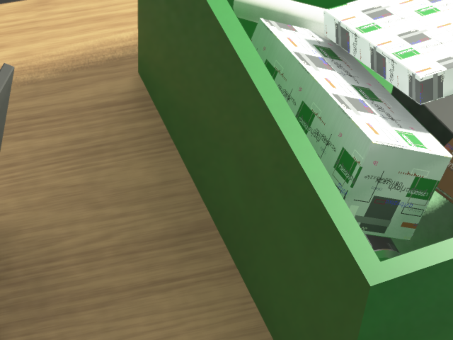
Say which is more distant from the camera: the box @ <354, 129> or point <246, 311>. point <246, 311>
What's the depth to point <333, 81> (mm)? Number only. 941
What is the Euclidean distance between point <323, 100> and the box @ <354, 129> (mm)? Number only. 47
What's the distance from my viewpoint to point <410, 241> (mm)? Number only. 1067
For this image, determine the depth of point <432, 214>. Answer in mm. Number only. 1086
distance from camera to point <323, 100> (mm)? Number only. 917
